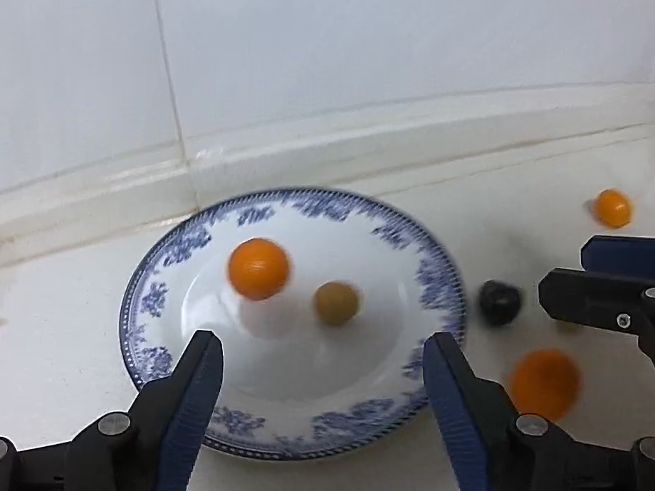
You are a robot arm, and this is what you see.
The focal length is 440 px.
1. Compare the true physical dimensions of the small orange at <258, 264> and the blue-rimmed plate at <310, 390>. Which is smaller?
the small orange
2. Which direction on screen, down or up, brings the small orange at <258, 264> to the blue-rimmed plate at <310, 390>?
down
